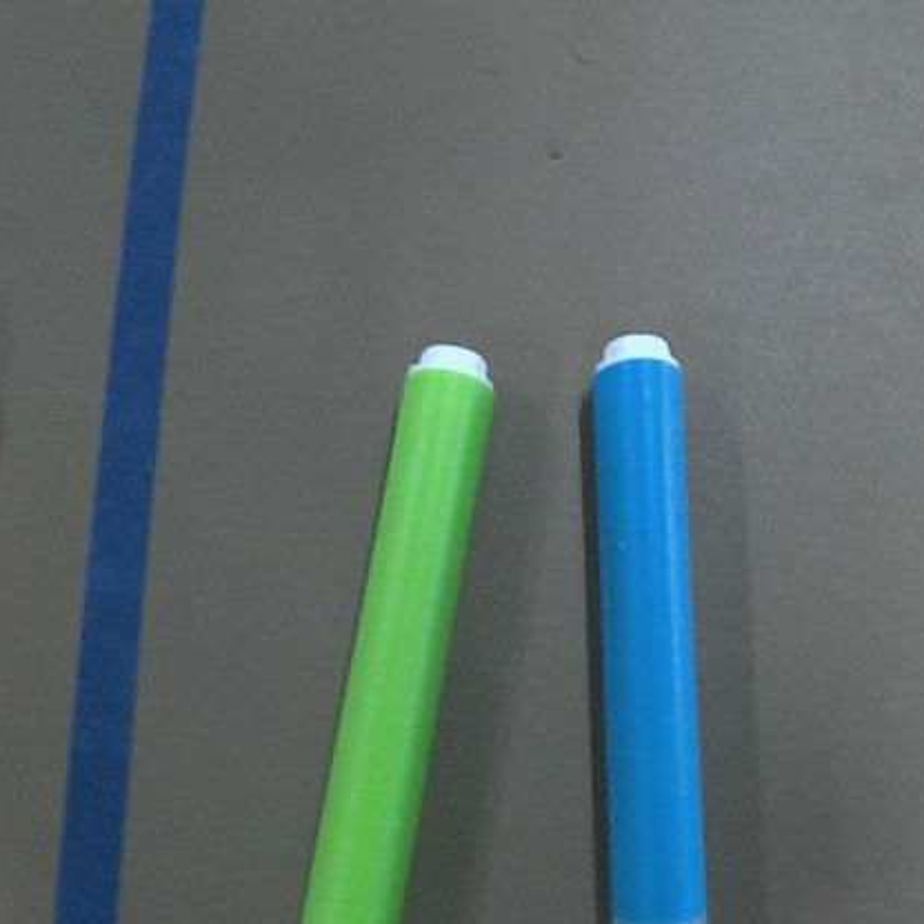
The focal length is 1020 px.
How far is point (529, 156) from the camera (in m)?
0.193
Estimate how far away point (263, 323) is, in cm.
18.5
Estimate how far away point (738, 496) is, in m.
0.183
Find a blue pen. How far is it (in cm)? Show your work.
Location: (640, 478)
Edge pixels: (608, 703), (696, 699)
Size in pixels = sqrt((696 - 608)^2 + (703 - 699)^2) = 88 px
Real size ≈ 1.4 cm
Distance = focal length * real size / size in pixels = 1020 * 1.4 / 88 = 16.2 cm
